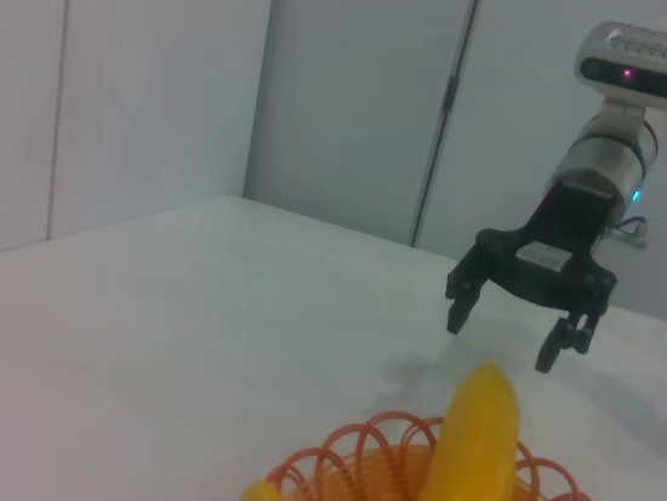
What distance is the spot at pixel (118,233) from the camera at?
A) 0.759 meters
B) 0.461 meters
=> A
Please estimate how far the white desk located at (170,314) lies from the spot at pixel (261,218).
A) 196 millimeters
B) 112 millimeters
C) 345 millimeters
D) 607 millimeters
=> C
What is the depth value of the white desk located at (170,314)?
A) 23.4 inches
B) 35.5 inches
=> A
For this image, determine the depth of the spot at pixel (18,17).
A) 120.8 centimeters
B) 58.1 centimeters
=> B
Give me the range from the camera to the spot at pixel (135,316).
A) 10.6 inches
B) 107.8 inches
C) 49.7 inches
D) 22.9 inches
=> D
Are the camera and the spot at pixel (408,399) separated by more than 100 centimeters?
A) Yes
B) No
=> B
